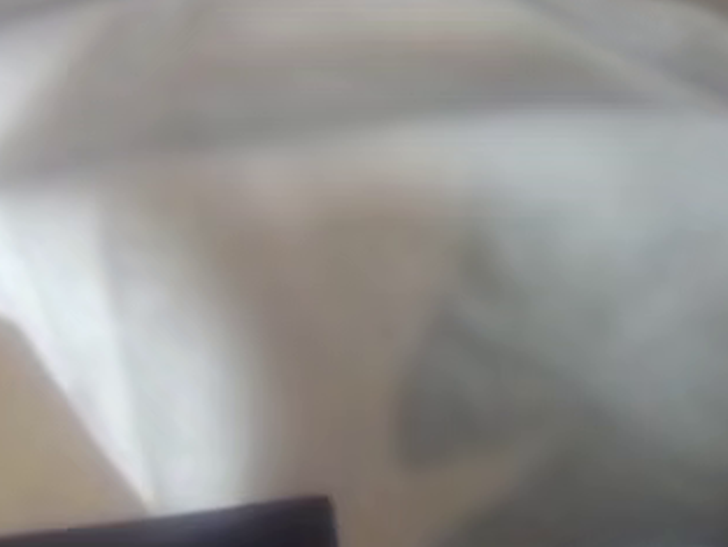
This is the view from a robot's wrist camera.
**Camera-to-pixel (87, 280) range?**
The depth of pixel (87, 280) is 14.0 cm.

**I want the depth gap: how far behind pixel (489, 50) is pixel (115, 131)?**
From the camera, pixel (115, 131) is more distant than pixel (489, 50) by 2.7 cm.

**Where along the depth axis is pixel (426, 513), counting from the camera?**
Pixel (426, 513) sits 11.5 cm from the camera.

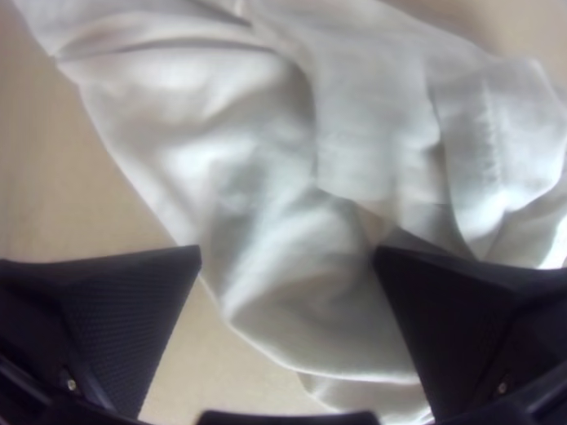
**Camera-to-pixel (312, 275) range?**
The depth of pixel (312, 275) is 10.7 cm.

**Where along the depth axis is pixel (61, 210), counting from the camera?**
Pixel (61, 210) sits 14.6 cm from the camera.

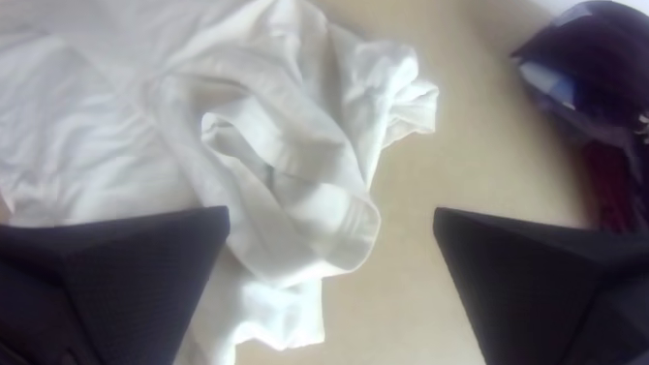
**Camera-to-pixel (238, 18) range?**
The depth of pixel (238, 18) is 24.4 cm.

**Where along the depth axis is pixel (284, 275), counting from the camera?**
Pixel (284, 275) sits 17.9 cm from the camera.

